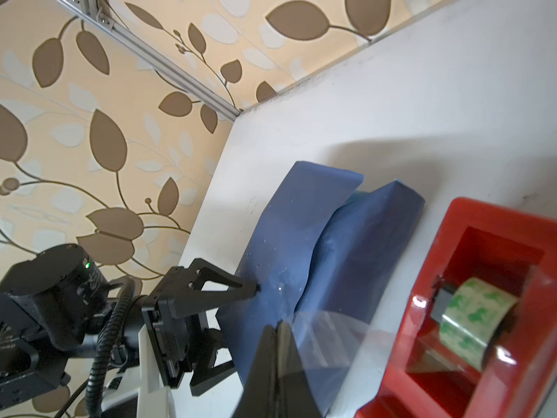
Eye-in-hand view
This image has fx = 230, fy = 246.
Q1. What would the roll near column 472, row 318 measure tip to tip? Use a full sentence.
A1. The physical length of the roll near column 472, row 318 comes to roughly 3.8 centimetres.

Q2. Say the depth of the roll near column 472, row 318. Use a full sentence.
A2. Along the camera's viewing axis, the roll near column 472, row 318 is 11.3 centimetres out.

